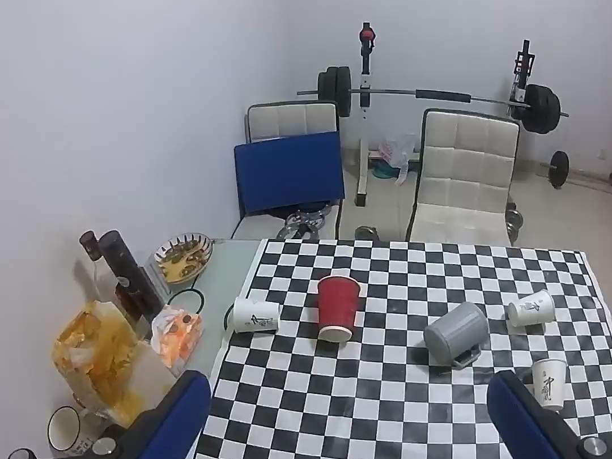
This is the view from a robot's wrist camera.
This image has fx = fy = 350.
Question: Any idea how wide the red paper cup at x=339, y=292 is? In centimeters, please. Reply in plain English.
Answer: That'd be about 7.5 cm.

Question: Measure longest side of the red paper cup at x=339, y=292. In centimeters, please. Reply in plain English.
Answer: 13.1 cm.

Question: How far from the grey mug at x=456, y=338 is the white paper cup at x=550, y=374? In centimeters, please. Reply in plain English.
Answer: Straight line: 19.7 cm.

